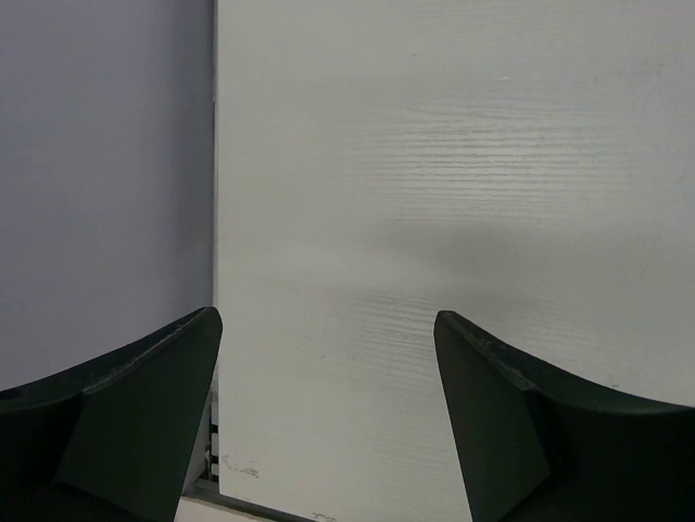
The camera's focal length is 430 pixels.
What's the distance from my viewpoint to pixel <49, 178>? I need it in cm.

23 cm

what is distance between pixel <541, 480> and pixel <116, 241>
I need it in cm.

28 cm

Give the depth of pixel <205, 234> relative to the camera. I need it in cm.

34 cm

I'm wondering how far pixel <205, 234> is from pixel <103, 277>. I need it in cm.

9 cm

